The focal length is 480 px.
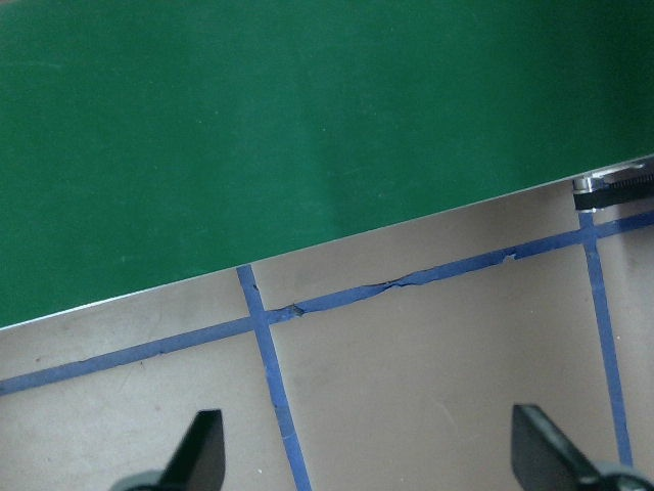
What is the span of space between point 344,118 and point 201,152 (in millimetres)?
75

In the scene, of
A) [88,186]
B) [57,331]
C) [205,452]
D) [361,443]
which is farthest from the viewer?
[361,443]

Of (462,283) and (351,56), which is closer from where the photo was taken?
(351,56)

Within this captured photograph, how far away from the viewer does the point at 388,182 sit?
25.0cm

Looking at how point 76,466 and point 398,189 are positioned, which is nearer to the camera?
point 398,189

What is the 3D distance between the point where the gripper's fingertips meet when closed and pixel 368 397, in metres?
0.18

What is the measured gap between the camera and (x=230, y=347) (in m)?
0.32

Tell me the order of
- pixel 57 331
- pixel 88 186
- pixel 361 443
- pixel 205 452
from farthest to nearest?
1. pixel 361 443
2. pixel 57 331
3. pixel 88 186
4. pixel 205 452

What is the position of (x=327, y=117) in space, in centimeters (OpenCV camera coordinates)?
(-0.1, -6.6, 24.5)

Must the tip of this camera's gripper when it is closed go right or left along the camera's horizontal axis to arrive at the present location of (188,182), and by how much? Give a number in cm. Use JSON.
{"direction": "left", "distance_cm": 8.4}

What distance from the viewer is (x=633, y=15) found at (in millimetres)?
251

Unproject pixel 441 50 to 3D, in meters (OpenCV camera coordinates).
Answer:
(0.059, -0.101, 0.247)

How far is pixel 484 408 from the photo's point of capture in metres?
0.34

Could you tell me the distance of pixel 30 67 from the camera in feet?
0.76

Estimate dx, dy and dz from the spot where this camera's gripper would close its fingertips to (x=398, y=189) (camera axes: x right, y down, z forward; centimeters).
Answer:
(2.4, -8.7, 9.0)

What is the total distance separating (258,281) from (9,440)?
19.8cm

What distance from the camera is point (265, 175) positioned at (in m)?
0.24

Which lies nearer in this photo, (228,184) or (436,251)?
(228,184)

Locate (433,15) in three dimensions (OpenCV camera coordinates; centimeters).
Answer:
(5.4, -11.8, 24.4)

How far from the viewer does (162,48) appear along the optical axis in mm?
235

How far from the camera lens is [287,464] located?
1.099 ft

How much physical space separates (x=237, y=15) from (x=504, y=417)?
31.4 centimetres

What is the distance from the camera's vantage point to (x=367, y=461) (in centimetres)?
34.0

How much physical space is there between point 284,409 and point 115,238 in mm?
166

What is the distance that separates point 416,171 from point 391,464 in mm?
217

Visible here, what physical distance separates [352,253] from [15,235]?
19.3cm

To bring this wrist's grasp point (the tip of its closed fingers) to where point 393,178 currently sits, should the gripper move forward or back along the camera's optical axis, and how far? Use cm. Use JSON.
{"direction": "forward", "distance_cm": 8.9}
